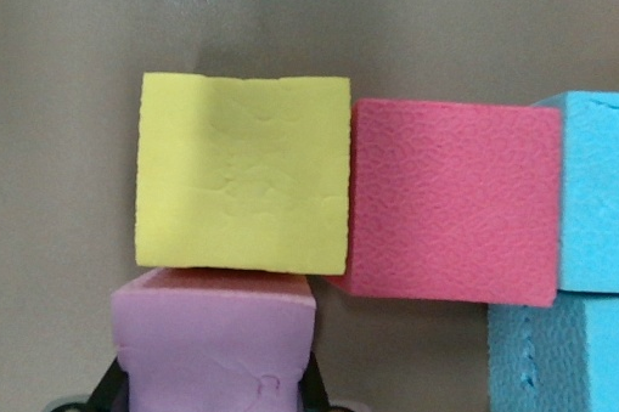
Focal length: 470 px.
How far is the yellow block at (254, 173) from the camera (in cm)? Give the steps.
Physical size ≈ 6.3 cm
Endpoints: (138, 170), (348, 176)
Size in the image = sqrt((348 - 138)^2 + (176 - 170)^2) = 210 px
Distance = focal length * physical size / size in the image = 470 * 6.3 / 210 = 14.1 cm
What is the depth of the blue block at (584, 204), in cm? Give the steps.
Physical size ≈ 5.8 cm
Endpoints: (584, 92), (584, 291)
Size in the image = 291 - 92 = 199 px
Distance = focal length * physical size / size in the image = 470 * 5.8 / 199 = 13.7 cm
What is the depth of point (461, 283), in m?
0.138
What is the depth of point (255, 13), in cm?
20.0
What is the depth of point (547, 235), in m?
0.137
